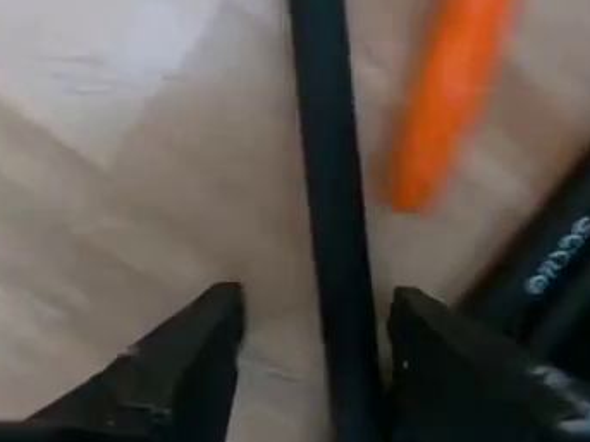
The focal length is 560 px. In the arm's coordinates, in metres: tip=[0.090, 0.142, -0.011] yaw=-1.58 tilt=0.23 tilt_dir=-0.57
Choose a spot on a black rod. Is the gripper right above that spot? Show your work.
Black rod: pixel (325, 198)
Going straight down, the gripper lands at: (312, 310)
Error right in the image ≈ 0.002 m
Error up in the image ≈ 0.023 m
Image right, in the arm's axes = (cos(yaw), sin(yaw)) = (cos(-1.58), sin(-1.58)) = (-0.009, -1.000)
Image up, in the arm's axes = (-sin(yaw), cos(yaw)) = (1.000, -0.009)
Move = error right × image right + error up × image up = 0.002 × (-0.009, -1.000) + 0.023 × (1.000, -0.009) = (0.023, -0.002) m
Goal = tip + move = (0.090, 0.142) + (0.023, -0.002) = (0.113, 0.140) m
Distance to move = √(0.023² + (-0.002)²) = 0.023 m
Lined up (within 0.02 m)? 0.023 ≥ 0.02, so no
